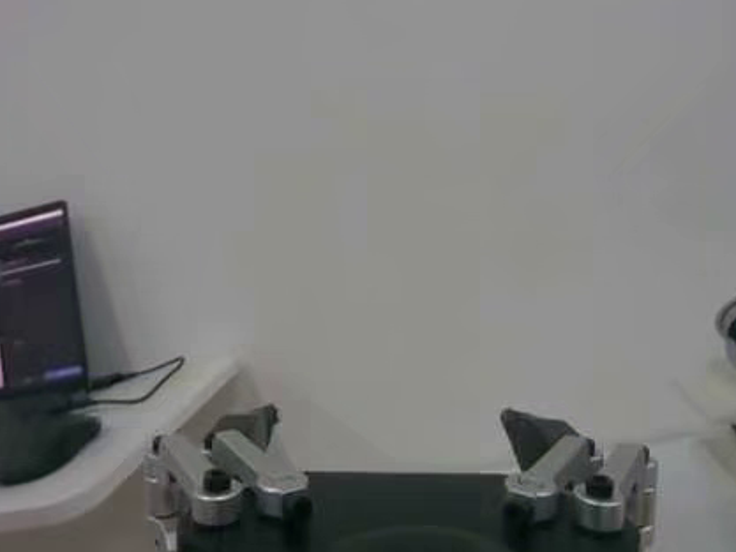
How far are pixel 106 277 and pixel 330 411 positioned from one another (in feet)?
1.17

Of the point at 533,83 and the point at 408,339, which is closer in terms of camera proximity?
the point at 533,83

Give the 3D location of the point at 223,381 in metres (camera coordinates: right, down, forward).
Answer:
(-0.180, 0.132, 0.724)

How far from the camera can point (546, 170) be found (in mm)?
688

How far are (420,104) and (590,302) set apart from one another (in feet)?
1.02

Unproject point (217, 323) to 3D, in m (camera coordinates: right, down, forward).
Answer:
(-0.200, 0.064, 0.776)

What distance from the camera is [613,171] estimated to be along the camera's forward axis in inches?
26.66

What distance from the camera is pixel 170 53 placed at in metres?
0.75

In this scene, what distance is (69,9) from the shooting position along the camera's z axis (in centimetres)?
76.1

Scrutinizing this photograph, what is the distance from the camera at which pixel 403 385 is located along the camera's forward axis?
0.74 metres

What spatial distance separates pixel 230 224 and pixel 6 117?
1.156 ft

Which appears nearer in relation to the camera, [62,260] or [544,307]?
[544,307]

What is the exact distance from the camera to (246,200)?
29.58 inches

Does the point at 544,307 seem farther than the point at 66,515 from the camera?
Yes

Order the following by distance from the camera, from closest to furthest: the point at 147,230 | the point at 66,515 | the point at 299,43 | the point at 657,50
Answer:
1. the point at 66,515
2. the point at 657,50
3. the point at 299,43
4. the point at 147,230

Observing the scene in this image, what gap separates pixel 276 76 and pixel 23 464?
1.658ft

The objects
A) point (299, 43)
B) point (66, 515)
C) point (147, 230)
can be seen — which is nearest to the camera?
point (66, 515)

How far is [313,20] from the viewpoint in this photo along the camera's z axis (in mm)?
712

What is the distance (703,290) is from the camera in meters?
0.68

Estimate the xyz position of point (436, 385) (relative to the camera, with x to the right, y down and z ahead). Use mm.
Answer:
(87, 139, 737)

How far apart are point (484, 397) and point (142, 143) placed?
1.811ft

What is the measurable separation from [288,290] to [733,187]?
0.54 m

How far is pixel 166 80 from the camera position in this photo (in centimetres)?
75.1
